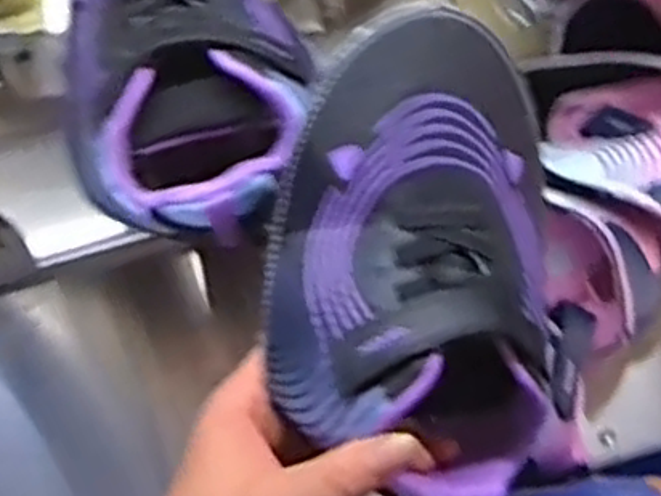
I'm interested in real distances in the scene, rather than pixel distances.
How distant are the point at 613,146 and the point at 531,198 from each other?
165mm

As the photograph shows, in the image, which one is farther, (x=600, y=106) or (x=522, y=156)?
(x=600, y=106)

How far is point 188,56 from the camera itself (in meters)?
0.437

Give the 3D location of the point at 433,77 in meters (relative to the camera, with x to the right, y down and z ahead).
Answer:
(0.043, -0.070, 0.413)

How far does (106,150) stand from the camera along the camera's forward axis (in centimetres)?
43.6

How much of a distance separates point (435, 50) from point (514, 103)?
4.9 centimetres

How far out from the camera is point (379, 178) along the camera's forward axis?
0.409m

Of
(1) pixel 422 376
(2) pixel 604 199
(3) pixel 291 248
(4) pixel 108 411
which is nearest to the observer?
(1) pixel 422 376

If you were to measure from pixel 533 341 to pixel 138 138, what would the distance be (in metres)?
0.191

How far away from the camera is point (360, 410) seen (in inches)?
15.22

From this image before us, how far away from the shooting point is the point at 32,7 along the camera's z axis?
0.502 meters

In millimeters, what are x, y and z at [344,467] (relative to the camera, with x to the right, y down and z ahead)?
(5, 83, 378)

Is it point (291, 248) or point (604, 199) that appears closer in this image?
point (291, 248)

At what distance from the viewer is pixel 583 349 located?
59.9cm

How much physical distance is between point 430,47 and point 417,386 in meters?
0.139

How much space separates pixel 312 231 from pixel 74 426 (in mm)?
611

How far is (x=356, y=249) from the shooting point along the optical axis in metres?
0.407

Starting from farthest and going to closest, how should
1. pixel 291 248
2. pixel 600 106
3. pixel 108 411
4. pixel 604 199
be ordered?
1. pixel 108 411
2. pixel 600 106
3. pixel 604 199
4. pixel 291 248

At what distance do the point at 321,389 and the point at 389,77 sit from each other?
0.419ft

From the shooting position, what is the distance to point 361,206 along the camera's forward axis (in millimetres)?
409

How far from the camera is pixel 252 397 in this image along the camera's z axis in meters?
0.413

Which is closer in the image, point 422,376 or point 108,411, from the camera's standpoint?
point 422,376

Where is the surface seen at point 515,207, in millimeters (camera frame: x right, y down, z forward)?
(81, -18, 437)
